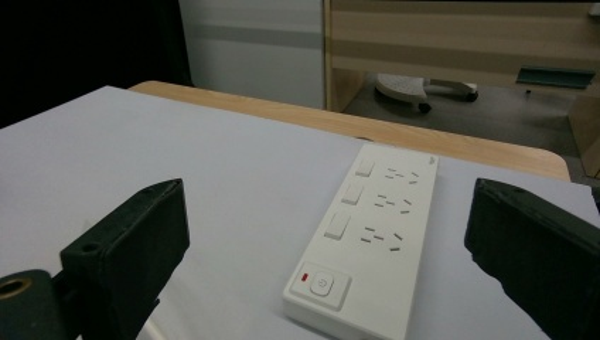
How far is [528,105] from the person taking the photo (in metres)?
1.820

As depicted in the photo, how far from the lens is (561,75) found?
1157mm

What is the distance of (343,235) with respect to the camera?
0.836ft

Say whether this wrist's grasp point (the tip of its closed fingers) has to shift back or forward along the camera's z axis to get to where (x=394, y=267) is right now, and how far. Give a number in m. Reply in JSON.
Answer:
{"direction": "forward", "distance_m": 0.116}

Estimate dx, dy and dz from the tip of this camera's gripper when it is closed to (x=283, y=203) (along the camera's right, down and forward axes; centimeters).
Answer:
(-2.5, 2.9, 21.4)

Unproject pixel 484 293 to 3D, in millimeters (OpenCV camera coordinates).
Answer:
(141, 95, 233)

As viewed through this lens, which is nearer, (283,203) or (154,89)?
(283,203)

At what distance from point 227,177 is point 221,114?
17.8 cm

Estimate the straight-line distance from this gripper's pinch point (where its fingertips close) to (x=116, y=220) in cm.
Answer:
6.7

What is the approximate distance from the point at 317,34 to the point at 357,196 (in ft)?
4.372

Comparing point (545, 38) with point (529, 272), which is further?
point (545, 38)

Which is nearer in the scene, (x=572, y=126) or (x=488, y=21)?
(x=488, y=21)

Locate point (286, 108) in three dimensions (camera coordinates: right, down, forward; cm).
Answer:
(-2.3, -11.1, 55.7)

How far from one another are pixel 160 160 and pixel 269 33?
132.5cm

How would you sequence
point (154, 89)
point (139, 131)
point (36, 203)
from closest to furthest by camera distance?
1. point (36, 203)
2. point (139, 131)
3. point (154, 89)

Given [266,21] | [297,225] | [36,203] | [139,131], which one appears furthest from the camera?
[266,21]

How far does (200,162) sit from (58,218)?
16.1 centimetres

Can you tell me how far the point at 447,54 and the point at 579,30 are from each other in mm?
415

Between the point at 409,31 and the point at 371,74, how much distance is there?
0.838 meters

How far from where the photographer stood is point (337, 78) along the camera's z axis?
1642mm

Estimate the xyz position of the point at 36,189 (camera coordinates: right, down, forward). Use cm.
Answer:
(-32.2, 2.4, 37.3)

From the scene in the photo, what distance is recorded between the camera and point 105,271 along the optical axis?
5.8 centimetres

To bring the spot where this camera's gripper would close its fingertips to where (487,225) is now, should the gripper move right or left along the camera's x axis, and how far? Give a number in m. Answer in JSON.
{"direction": "right", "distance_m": 0.042}

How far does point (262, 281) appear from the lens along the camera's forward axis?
25.3 cm

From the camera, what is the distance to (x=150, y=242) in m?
0.072

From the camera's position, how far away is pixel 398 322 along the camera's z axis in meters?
0.196

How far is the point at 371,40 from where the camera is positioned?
1.393m
